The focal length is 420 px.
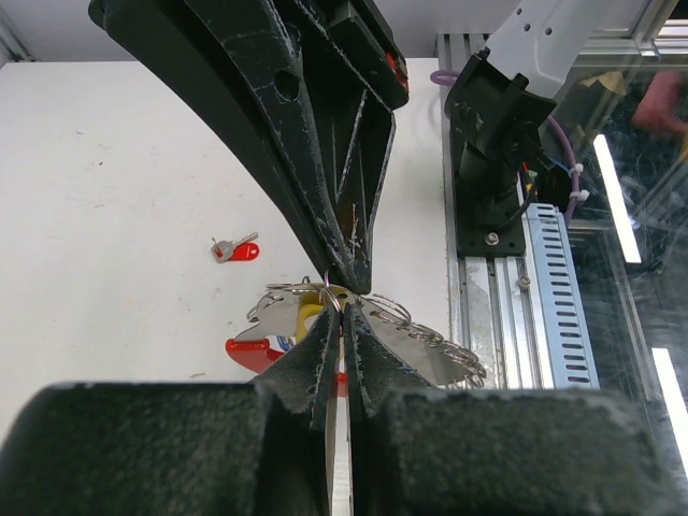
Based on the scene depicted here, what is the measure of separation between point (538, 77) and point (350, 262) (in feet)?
0.927

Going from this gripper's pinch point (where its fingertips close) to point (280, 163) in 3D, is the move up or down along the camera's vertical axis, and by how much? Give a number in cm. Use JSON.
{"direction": "up", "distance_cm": 5.2}

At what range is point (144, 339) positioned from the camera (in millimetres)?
414

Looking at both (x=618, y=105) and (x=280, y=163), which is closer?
(x=280, y=163)

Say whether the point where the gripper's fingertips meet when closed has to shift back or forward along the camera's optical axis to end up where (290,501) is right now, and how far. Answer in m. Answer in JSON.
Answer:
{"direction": "back", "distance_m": 0.101}

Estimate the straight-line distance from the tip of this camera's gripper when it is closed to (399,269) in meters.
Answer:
0.293

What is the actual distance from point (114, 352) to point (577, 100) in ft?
2.078

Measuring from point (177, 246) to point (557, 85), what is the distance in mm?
405

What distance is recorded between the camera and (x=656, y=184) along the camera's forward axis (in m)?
0.474

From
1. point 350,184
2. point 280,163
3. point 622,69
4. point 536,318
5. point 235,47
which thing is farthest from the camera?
point 622,69

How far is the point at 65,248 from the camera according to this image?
0.477m

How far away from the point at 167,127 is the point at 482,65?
41.9 centimetres

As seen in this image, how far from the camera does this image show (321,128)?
157mm

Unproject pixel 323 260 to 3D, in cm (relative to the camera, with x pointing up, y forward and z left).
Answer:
(0.1, 15.8, 0.8)

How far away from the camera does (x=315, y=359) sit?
0.307 feet

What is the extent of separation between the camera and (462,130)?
0.395 m

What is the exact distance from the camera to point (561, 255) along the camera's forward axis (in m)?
0.435

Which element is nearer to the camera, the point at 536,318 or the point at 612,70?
the point at 536,318

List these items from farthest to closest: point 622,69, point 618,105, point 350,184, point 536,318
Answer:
point 622,69 > point 618,105 > point 536,318 > point 350,184

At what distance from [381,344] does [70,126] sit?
0.660 m

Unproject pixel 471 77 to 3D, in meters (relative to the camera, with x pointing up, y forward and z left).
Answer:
(0.164, 0.374, -0.113)

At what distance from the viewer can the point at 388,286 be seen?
42.7 centimetres

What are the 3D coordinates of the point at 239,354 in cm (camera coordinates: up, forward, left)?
(-4.3, 19.6, 4.9)

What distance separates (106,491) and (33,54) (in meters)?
0.960

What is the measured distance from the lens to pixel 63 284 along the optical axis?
0.453 m

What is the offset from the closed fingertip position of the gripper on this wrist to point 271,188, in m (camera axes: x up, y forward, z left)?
(0.044, 0.002, 0.026)

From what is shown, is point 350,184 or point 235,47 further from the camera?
point 350,184
